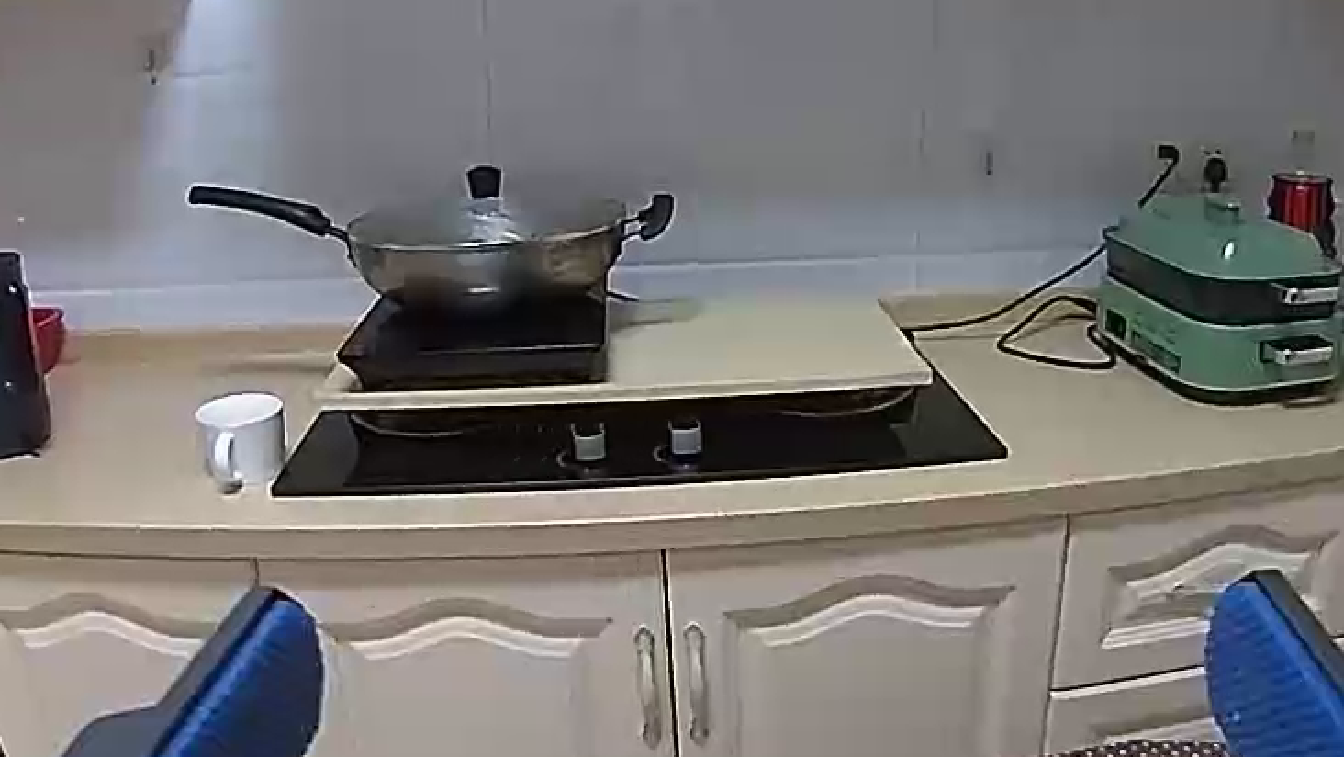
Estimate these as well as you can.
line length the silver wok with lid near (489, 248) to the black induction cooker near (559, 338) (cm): 11.8
